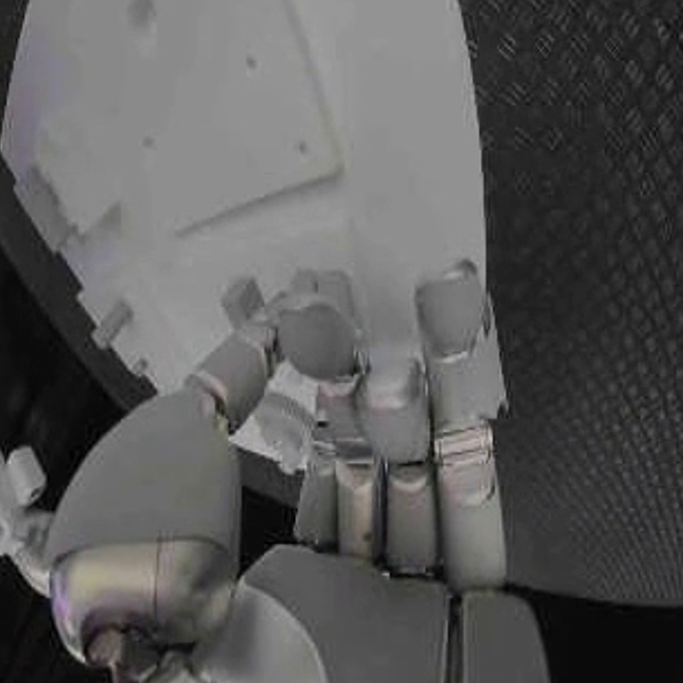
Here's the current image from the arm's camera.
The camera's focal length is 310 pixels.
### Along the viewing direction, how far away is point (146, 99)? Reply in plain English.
About 104 mm.

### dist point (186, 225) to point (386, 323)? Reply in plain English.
Around 111 mm, point to point.

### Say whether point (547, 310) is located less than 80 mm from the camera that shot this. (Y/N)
N

